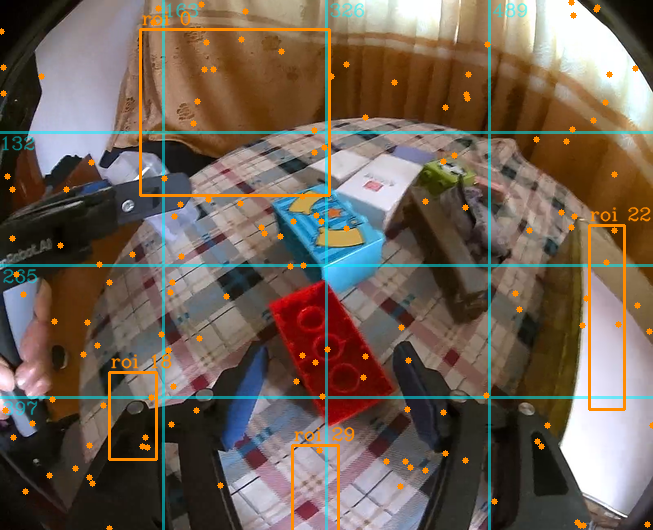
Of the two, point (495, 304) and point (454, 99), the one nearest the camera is point (495, 304).
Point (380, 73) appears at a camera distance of 70 centimetres.
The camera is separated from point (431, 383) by 8 centimetres.
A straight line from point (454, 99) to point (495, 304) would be 65 centimetres long.
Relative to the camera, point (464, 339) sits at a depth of 13 centimetres.
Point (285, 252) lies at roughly 16 centimetres from the camera.
